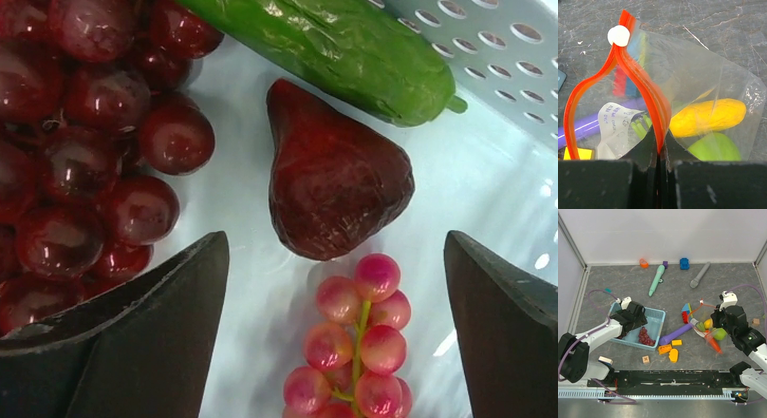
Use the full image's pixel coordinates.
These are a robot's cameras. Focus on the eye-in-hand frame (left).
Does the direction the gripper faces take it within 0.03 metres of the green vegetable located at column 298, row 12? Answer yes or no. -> No
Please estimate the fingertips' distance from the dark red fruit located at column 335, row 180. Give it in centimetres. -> 2.9 centimetres
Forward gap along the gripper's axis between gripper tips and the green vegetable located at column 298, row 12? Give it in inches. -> 1.1 inches
